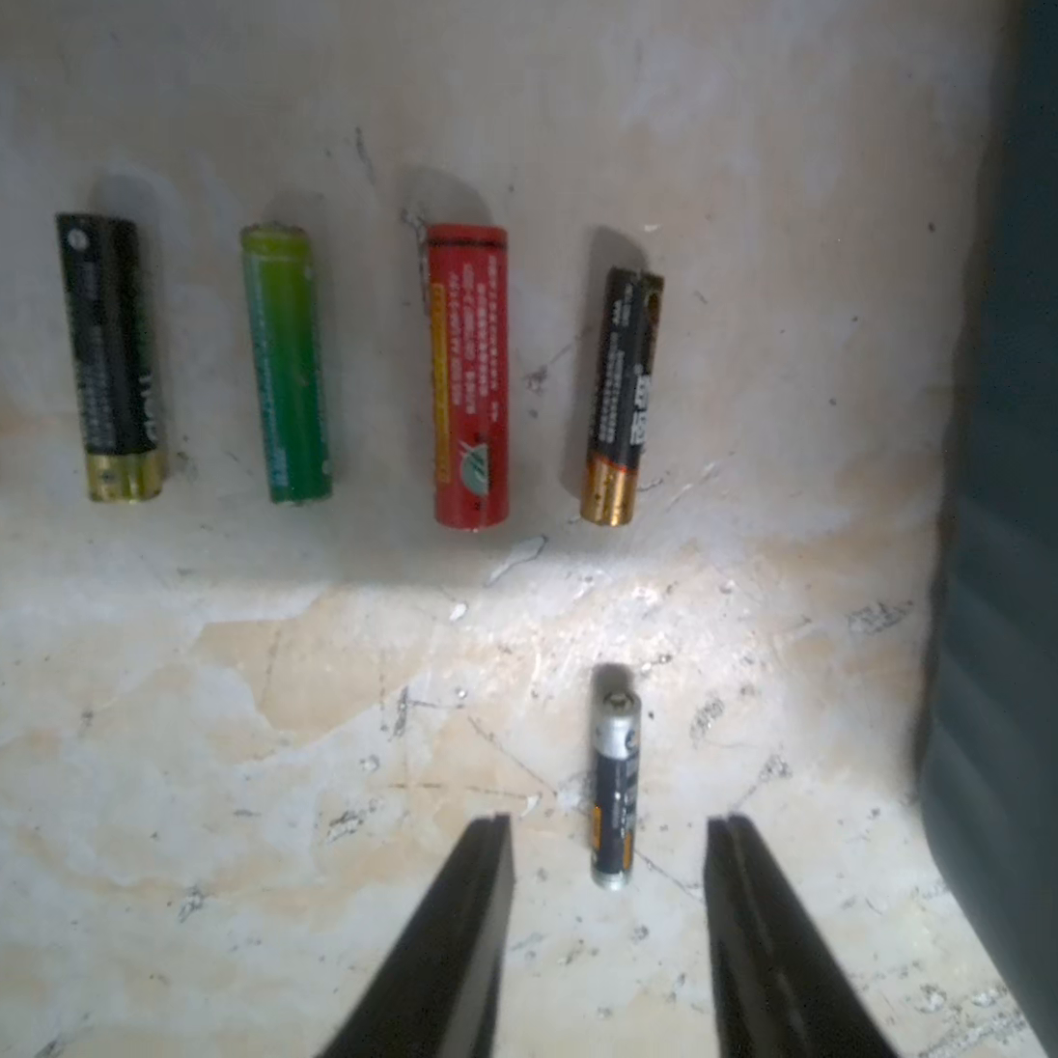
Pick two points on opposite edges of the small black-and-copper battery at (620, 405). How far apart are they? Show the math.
Actual span ≈ 4.2 cm
Opposite edges: (606, 525), (636, 271)
Apparent span = sqrt((636 - 606)^2 + (525 - 271)^2) = 256 px
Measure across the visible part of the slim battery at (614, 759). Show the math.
Actual span ≈ 4.4 cm
Opposite edges: (611, 888), (617, 689)
Apparent span = sqrt((617 - 611)^2 + (888 - 689)^2) = 199 px
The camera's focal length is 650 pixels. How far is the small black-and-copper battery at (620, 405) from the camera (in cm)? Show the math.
Depth = focal length * actual span / apparent span = 650 * 4.2 / 256 = 10.7 cm
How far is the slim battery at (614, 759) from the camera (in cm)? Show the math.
Depth = focal length * actual span / apparent span = 650 * 4.4 / 199 = 14.4 cm
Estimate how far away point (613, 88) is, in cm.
10.9
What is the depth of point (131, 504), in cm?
11.7
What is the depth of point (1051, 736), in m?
0.098
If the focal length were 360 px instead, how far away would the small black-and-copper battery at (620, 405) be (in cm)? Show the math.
Depth = focal length * actual span / apparent span = 360 * 4.2 / 256 = 5.9 cm
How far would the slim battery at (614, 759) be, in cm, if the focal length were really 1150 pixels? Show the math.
Depth = focal length * actual span / apparent span = 1150 * 4.4 / 199 = 25.4 cm
